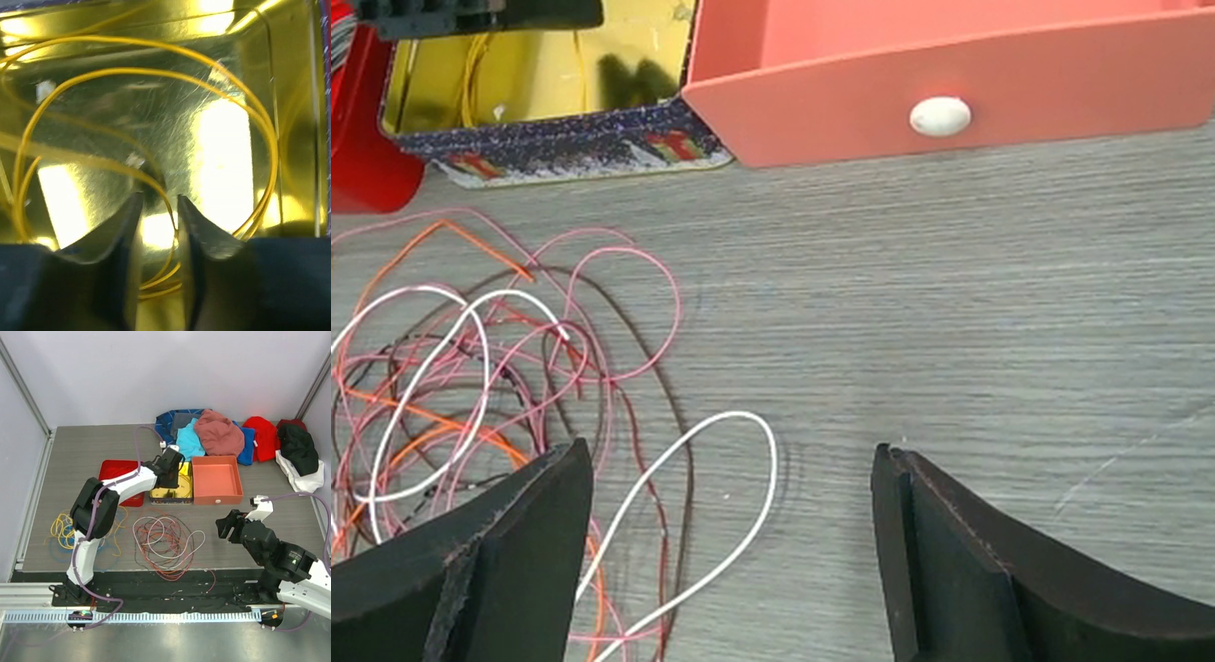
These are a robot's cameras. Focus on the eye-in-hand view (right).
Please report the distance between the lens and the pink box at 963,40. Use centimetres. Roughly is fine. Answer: 25 cm
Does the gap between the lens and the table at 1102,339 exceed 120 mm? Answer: yes
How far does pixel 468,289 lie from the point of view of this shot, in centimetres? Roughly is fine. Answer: 40 cm
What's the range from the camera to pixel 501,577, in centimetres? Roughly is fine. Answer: 9 cm
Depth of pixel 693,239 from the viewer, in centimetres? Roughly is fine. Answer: 35 cm
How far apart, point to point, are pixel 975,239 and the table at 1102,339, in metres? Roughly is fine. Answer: 0.06 m
